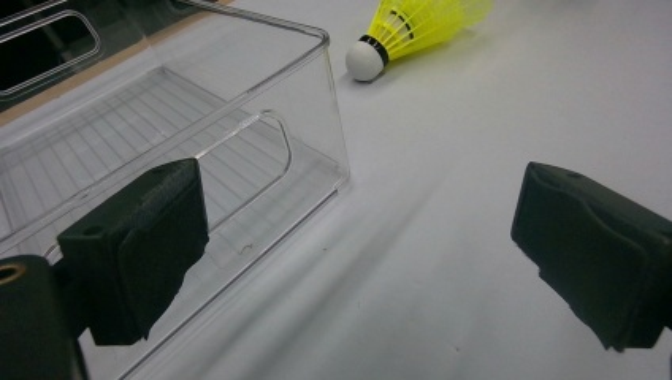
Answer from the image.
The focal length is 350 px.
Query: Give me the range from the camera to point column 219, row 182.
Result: 20.2 centimetres
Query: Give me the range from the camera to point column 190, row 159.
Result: 9.0 centimetres
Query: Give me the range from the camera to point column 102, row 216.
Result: 6.6 centimetres
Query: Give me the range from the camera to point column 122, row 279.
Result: 6.4 centimetres
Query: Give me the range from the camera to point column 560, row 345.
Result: 11.8 centimetres
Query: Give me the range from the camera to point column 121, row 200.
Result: 7.1 centimetres
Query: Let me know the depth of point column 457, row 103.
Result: 21.7 centimetres
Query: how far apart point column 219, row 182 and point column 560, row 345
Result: 17.8 centimetres
